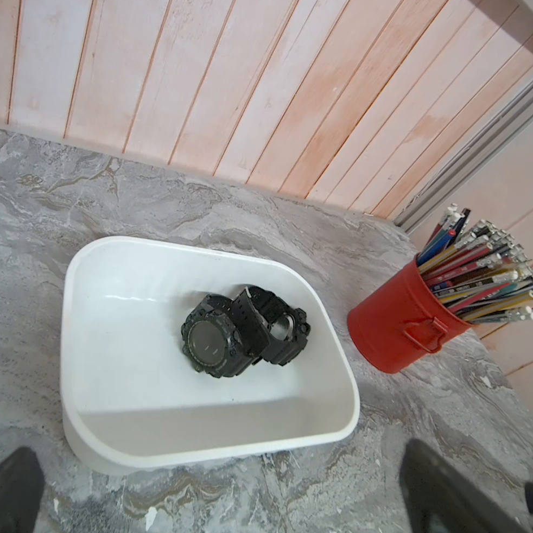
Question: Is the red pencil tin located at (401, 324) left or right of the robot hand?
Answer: Right.

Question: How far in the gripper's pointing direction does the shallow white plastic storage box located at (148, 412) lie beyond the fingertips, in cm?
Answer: 13.7 cm.

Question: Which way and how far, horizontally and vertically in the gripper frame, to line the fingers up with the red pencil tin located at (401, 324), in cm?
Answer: Right: 20.0 cm / down: 16.2 cm.

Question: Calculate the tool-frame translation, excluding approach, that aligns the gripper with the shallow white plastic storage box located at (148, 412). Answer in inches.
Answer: Left: 2.2 in / down: 5.7 in.

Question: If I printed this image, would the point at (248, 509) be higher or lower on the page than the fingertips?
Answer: Lower.

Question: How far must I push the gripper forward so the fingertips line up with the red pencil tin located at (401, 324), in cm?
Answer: 26.4 cm.

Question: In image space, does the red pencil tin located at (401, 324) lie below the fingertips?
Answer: No.

